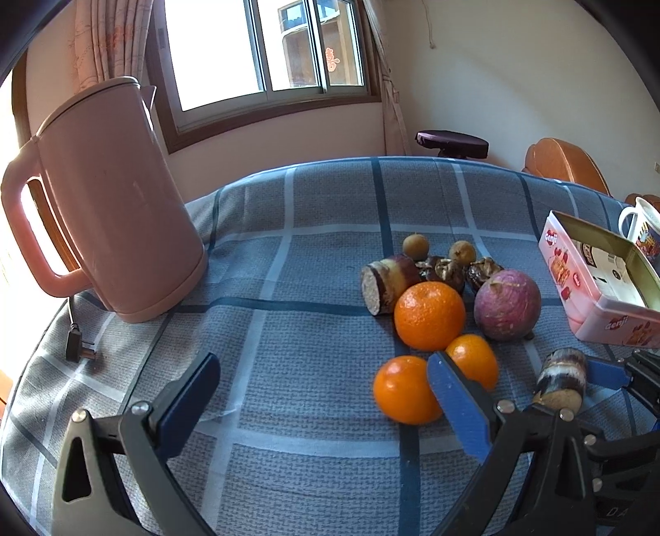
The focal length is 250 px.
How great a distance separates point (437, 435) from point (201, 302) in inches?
8.57

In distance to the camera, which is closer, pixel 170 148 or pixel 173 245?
pixel 173 245

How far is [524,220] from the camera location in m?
0.24

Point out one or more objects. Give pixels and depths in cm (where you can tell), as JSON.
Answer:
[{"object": "round purple fruit", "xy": [507, 303], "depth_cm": 12.2}, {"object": "stool", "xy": [451, 142], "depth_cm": 145.6}, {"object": "open pink Genji tin", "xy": [598, 280]}, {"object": "white mug", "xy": [644, 226]}, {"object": "pink electric kettle", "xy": [106, 206]}, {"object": "wooden chair", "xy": [565, 164]}]

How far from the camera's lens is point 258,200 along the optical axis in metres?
0.29

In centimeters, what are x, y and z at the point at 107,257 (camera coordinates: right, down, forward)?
(-19.4, -2.2, 16.5)

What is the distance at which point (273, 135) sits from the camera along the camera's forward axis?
1.10 meters

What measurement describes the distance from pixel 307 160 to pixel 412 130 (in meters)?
1.40

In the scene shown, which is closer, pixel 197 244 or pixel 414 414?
pixel 414 414

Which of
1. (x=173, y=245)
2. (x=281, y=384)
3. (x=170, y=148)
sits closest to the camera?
(x=281, y=384)

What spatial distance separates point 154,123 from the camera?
0.63 m

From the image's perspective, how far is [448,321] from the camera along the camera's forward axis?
0.13 m

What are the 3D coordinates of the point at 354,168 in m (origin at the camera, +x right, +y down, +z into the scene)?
(0.038, -0.135, 0.277)

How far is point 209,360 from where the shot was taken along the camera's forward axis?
3.87 inches

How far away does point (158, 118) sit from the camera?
24.76 inches

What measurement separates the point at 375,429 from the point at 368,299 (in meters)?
0.09

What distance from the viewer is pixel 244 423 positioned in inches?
5.08

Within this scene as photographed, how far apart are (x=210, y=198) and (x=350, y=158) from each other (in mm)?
195
